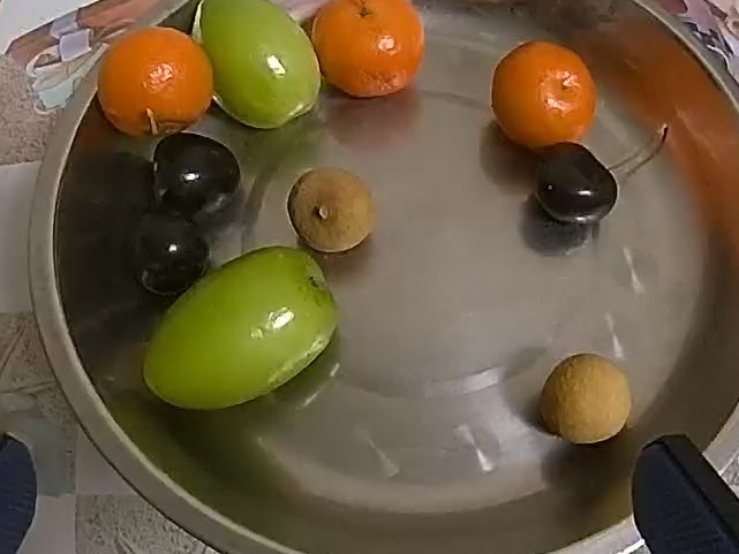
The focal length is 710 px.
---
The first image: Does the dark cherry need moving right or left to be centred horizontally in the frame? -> left
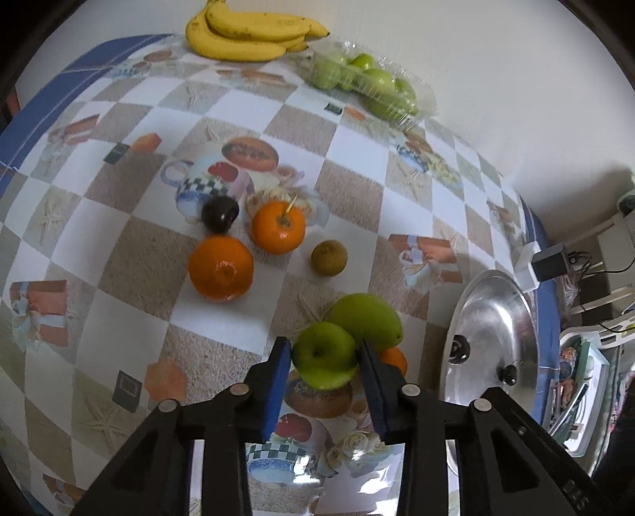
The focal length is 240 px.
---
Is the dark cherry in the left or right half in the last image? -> left
